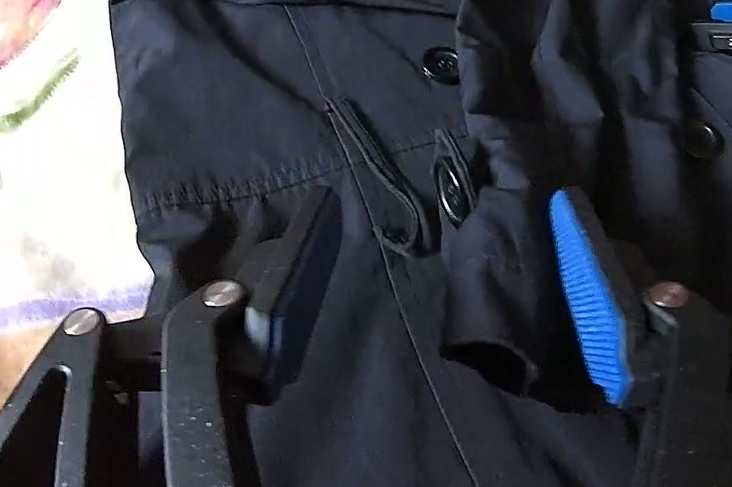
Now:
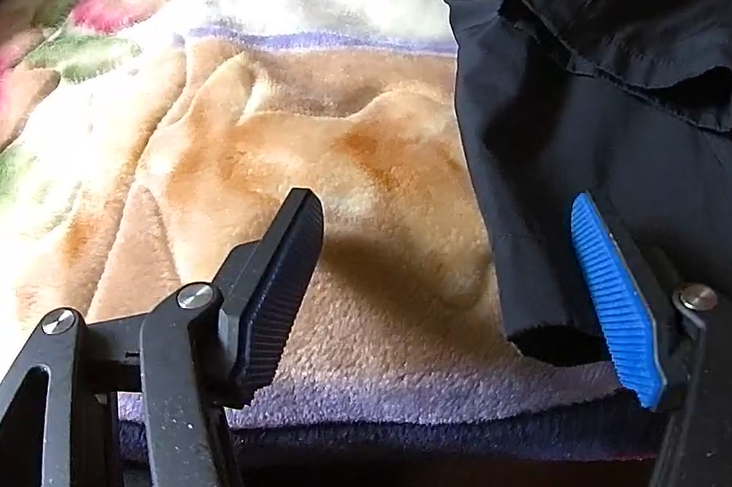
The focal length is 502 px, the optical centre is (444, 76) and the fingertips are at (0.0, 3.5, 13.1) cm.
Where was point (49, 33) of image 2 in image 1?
out of view
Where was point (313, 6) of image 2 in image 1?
[32, 252]
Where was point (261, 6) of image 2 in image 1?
out of view
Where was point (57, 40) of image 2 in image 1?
out of view
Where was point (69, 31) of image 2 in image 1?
out of view
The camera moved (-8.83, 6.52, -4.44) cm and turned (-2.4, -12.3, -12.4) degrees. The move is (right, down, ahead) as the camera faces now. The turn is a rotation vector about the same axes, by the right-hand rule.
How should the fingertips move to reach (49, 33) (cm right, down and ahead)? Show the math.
Same point in image 1: out of view, so can't triangulate
Depth: about 19.8 cm
Right of the camera: about -20.3 cm
Down from the camera: about -2.2 cm
Offset = (right, down, depth) - fingertips = (-20.3, -2.2, 19.8) - (0.0, 3.5, 13.1) = (-20.3, -5.7, 6.7) cm
If I closed now, would that point be between the fingertips? no
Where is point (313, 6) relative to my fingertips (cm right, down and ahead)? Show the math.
Same point in image 1: (32, 252)
Lens distortion: too large to triangulate
Depth: about 22.9 cm
Right of the camera: about -6.1 cm
Down from the camera: about -3.3 cm
Offset = (right, down, depth) - fingertips = (-6.1, -3.3, 22.9) - (0.0, 3.5, 13.1) = (-6.1, -6.8, 9.8) cm
If I closed now, would that point be between the fingertips? no
